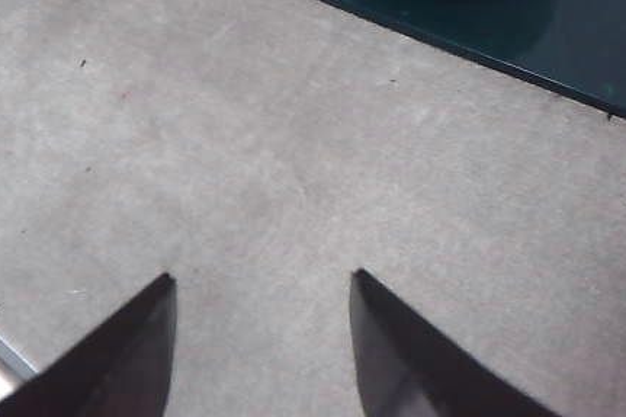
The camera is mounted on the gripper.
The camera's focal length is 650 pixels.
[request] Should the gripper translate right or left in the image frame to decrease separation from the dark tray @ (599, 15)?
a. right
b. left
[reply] a.
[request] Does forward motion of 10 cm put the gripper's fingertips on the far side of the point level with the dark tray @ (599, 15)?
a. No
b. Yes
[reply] a.
